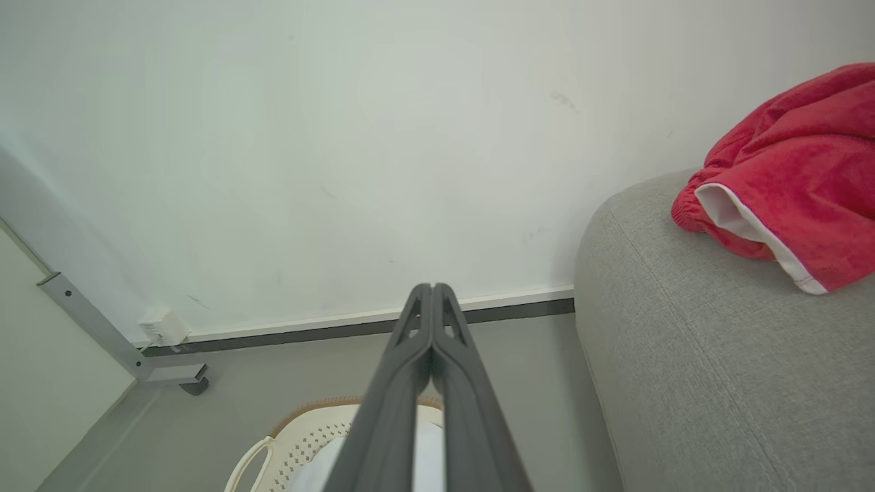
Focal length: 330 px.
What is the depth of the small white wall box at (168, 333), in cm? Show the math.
Actual size ≈ 9.4 cm
Opposite edges: (156, 316), (176, 344)
Apparent size = √((176 − 156)² + (344 − 316)²) = 34 px
Depth = focal length × actual size / apparent size = 330 × 9.4 / 34 = 91.2 cm
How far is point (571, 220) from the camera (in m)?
0.608
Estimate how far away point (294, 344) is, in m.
0.896
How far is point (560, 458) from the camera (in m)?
0.500
